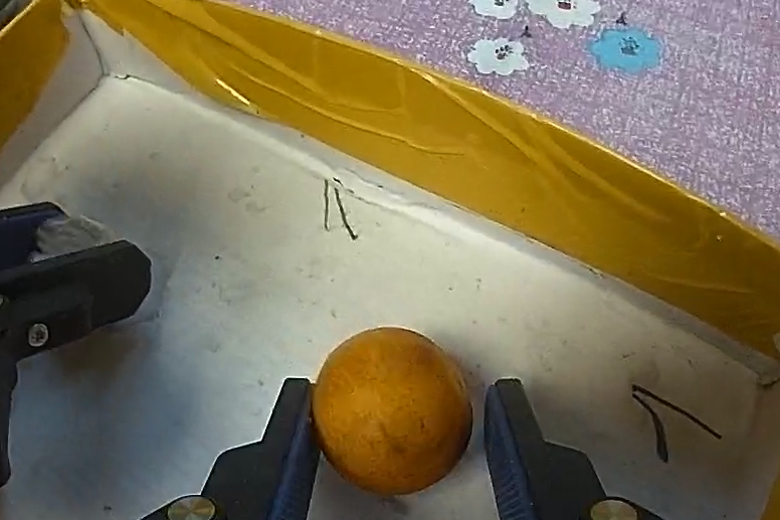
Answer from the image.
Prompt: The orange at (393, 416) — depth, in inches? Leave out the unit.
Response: 4.0

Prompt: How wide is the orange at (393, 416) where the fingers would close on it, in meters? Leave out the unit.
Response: 0.028

